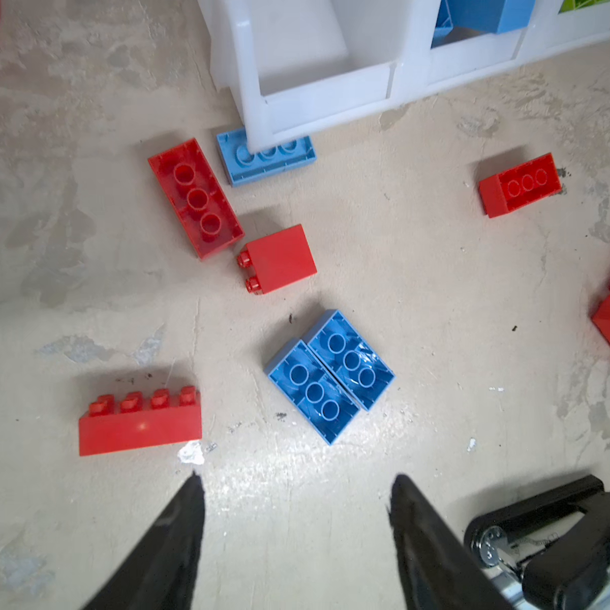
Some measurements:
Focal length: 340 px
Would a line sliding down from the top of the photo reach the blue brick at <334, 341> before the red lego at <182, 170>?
no
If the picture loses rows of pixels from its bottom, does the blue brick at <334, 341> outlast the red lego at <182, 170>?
no
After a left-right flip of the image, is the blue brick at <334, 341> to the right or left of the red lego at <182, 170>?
left
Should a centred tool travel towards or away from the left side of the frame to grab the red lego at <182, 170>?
towards
